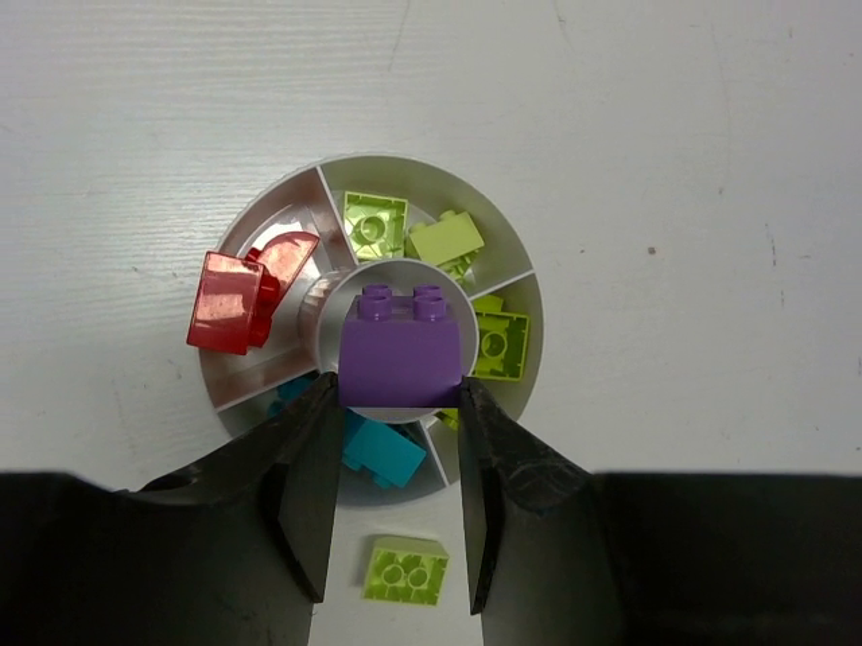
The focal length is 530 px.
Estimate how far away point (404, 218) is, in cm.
24.9
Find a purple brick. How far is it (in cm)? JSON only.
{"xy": [399, 360], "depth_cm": 14.5}
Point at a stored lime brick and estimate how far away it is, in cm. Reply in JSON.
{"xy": [406, 572], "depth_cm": 30.9}
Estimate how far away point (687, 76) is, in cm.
36.3
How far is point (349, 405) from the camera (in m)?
0.142
